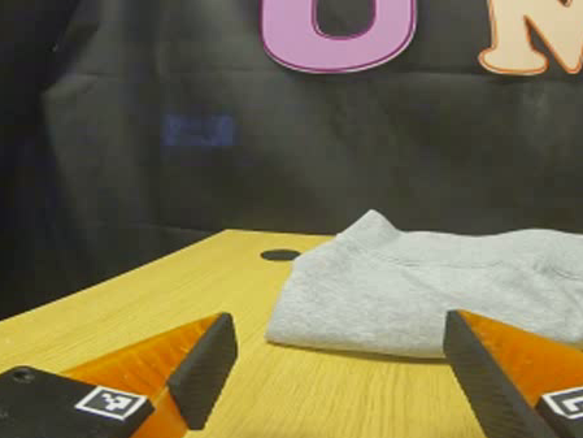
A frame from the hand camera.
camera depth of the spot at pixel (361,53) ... 665 millimeters
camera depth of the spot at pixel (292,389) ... 237 millimeters
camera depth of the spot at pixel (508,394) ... 80 millimeters
